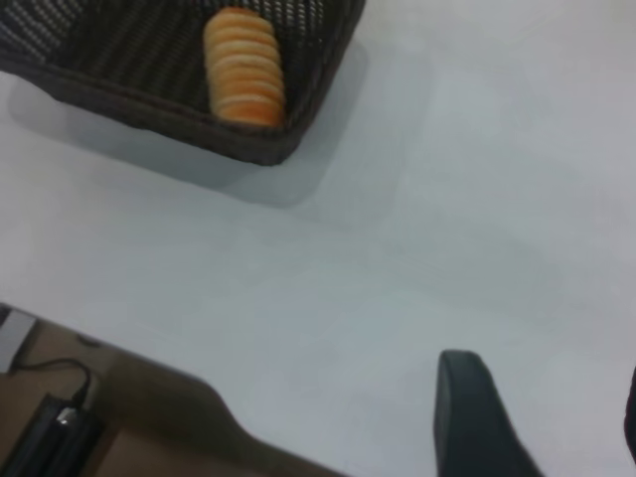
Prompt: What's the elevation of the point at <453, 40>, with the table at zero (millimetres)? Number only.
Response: 0

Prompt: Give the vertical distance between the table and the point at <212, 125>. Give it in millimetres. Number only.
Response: 93

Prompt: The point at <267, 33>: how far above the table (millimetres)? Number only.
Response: 44

